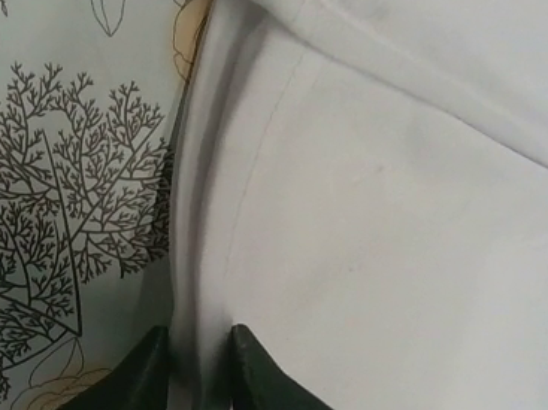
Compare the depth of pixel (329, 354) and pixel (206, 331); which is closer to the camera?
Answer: pixel (206, 331)
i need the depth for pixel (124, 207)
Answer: 14.0 cm
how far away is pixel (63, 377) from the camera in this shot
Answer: 13.7 cm
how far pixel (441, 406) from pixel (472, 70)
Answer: 10.8 cm
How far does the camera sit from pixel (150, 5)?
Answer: 13.7 cm
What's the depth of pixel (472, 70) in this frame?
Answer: 18.1 cm
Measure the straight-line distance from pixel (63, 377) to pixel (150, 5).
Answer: 9.1 cm
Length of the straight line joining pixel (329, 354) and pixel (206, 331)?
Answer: 4.8 cm
